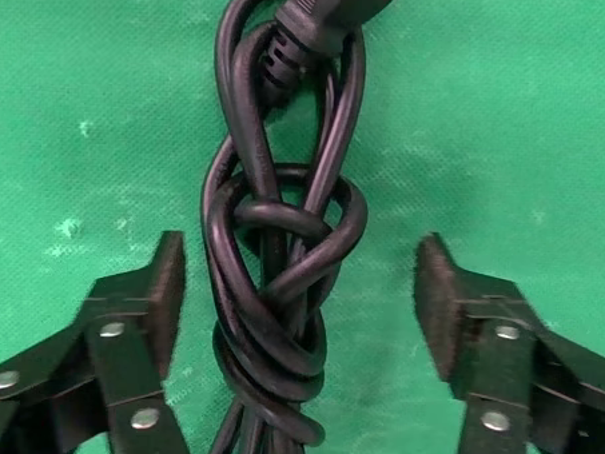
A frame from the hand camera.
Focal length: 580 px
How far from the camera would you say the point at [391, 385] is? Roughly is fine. The point at [391, 385] sits about 0.19m away.
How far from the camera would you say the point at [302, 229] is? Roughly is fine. The point at [302, 229] sits about 0.15m away.
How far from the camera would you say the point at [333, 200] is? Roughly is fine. The point at [333, 200] sits about 0.17m away.
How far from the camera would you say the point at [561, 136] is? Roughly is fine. The point at [561, 136] sits about 0.17m away.
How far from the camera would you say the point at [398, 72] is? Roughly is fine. The point at [398, 72] sits about 0.16m away.
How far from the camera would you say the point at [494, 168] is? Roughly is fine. The point at [494, 168] sits about 0.17m away.
